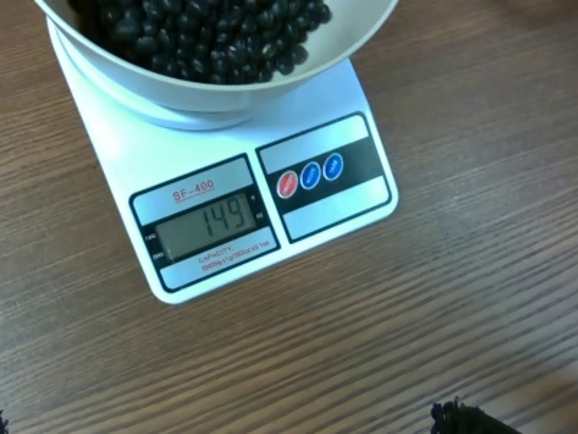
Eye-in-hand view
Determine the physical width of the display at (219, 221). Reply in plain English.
2 cm, roughly.
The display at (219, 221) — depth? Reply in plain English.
The display at (219, 221) sits about 25 cm away.
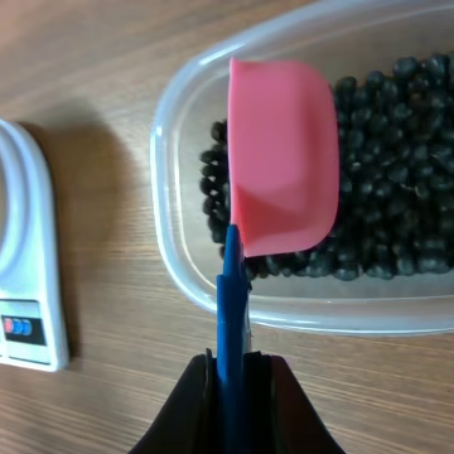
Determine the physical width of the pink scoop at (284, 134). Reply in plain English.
4 cm, roughly.
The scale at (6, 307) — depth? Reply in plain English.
The scale at (6, 307) sits about 35 cm away.
